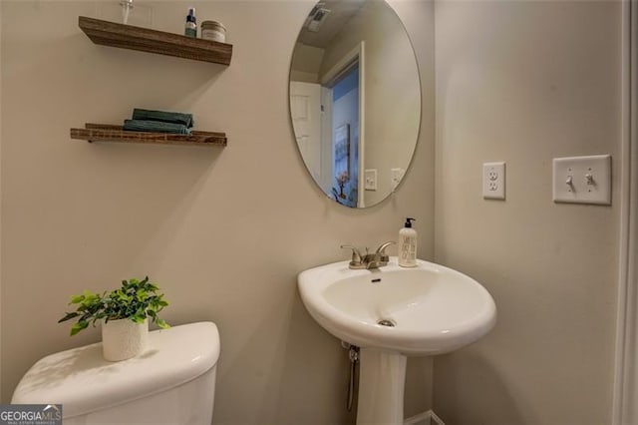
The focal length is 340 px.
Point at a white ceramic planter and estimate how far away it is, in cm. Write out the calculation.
Pixel: (124, 339)
Edges: (102, 346), (148, 331)
Apparent span = sqrt((148 - 102)**2 + (346 - 331)**2) = 48 px
Real span ~ 9.6 cm
Depth = focal length * real span / apparent span = 340 * 9.6 / 48 = 68.0 cm
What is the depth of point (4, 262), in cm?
71.9
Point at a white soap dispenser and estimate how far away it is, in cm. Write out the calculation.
Pixel: (408, 244)
Edges: (407, 266), (408, 217)
Apparent span = sqrt((408 - 407)**2 + (266 - 217)**2) = 49 px
Real span ~ 14.0 cm
Depth = focal length * real span / apparent span = 340 * 14.0 / 49 = 97.1 cm
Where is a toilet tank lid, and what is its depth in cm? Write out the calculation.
Pixel: (125, 376)
Edges: (11, 400), (218, 346)
Apparent span = sqrt((218 - 11)**2 + (400 - 346)**2) = 214 px
Real span ~ 41.3 cm
Depth = focal length * real span / apparent span = 340 * 41.3 / 214 = 65.6 cm
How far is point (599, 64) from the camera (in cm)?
69.3
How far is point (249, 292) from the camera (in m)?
0.909
